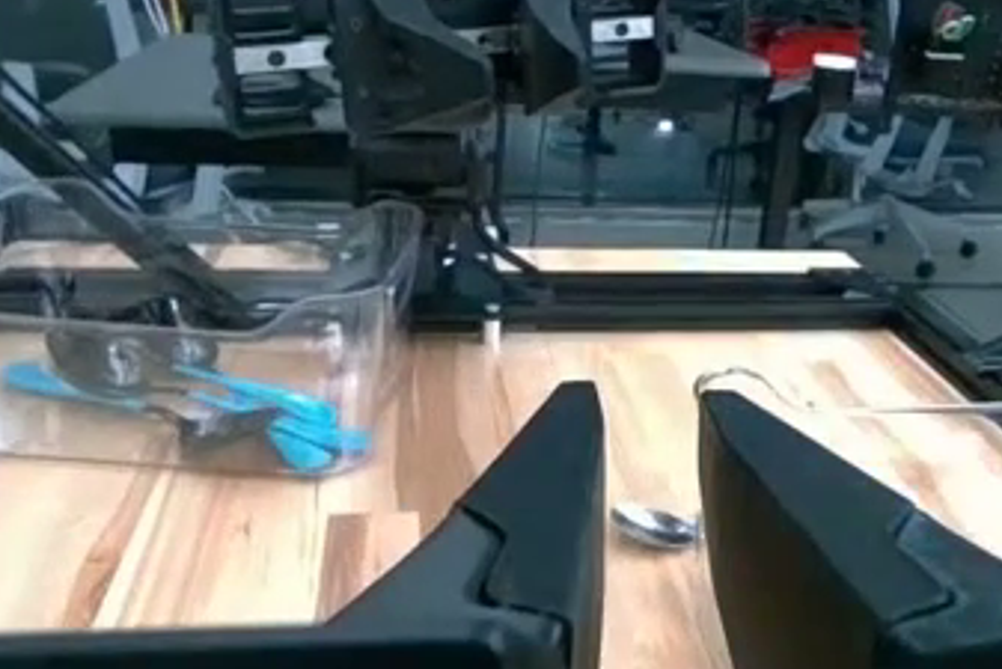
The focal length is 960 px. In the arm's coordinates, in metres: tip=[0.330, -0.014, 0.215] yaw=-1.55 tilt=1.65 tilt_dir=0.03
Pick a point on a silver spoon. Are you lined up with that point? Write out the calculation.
Silver spoon: pixel (652, 527)
Going straight down, the gripper lands: below the picture
Gap right in the picture ~ 0.038 m
Gap up in the picture ~ 0.311 m
Picture right, in the arm's axes = (cos(yaw), sin(yaw)) = (cos(-1.55), sin(-1.55)) = (0.021, -1.000)
Picture up, in the arm's axes = (-sin(yaw), cos(yaw)) = (1.000, 0.021)
Move = gap right * picture right + gap up * picture up = 0.038 * (0.021, -1.000) + 0.311 * (1.000, 0.021) = (0.312, -0.031) m
Goal = tip + move = (0.330, -0.014) + (0.312, -0.031) = (0.642, -0.045) m
Distance to move = sqrt(0.312**2 + (-0.031)**2) = 0.314 m
Lined up (within 0.02 m)? 0.314 >= 0.02, so no
